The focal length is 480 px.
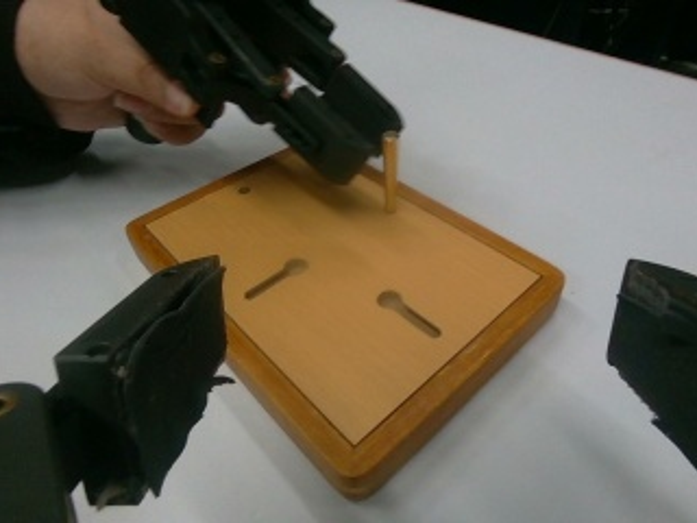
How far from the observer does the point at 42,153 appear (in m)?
0.302

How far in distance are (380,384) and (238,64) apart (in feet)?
0.426

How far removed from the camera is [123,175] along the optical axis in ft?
1.015

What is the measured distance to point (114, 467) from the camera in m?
0.068

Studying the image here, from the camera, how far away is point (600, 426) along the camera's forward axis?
6.47 inches

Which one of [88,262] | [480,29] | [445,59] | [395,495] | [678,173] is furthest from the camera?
[480,29]

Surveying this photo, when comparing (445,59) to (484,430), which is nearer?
(484,430)

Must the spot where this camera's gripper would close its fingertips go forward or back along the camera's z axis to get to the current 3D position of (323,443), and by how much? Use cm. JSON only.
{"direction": "forward", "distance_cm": 3.5}

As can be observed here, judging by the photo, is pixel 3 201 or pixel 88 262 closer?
pixel 88 262

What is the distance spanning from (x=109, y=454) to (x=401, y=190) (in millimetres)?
197

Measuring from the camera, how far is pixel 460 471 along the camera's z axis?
157 millimetres

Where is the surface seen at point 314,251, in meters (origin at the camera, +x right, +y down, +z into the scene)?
(-0.015, -0.004, 0.213)

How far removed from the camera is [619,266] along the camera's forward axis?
221 millimetres

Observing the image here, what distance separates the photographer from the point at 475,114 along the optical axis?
343mm

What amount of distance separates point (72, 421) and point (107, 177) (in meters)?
0.280

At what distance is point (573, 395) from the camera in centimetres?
17.4

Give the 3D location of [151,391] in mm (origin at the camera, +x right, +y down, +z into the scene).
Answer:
(-28, 18, 68)

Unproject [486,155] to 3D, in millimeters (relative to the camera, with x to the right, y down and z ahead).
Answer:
(89, -68, 301)

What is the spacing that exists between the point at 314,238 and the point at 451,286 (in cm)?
6.8

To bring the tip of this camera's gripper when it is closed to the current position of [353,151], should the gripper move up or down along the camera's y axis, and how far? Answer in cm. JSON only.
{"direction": "up", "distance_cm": 5.2}

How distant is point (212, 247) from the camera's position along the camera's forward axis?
0.221 metres

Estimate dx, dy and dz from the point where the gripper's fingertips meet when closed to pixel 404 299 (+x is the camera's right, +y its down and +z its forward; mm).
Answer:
(8, 9, 76)

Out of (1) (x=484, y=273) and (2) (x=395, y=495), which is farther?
(1) (x=484, y=273)

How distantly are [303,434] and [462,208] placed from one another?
0.526 feet

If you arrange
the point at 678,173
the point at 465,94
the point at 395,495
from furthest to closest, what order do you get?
the point at 465,94
the point at 678,173
the point at 395,495

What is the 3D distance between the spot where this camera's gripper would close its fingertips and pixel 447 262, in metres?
0.094

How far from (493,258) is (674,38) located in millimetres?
1937
